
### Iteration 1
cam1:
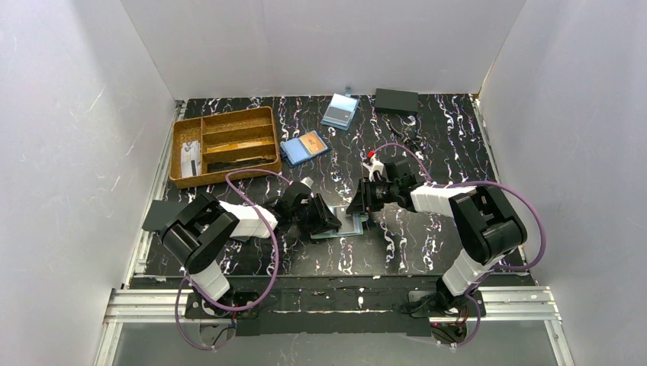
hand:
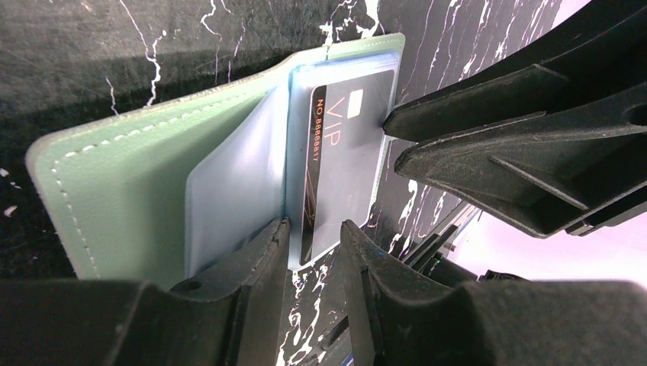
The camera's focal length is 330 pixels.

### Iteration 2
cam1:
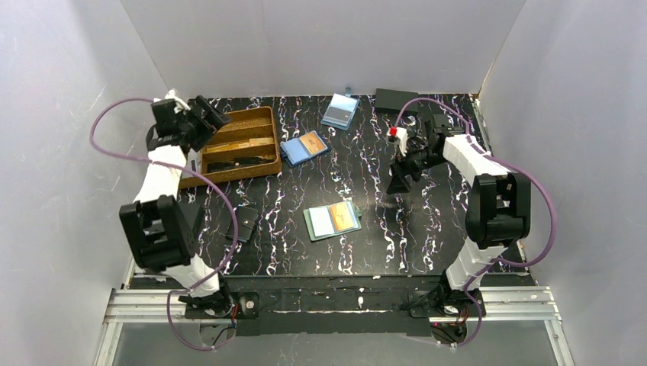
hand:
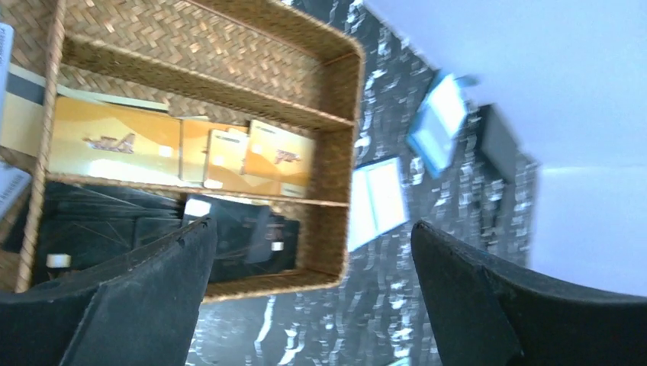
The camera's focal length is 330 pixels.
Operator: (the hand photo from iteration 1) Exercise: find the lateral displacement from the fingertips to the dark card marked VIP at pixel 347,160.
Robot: 0.6 inches to the right
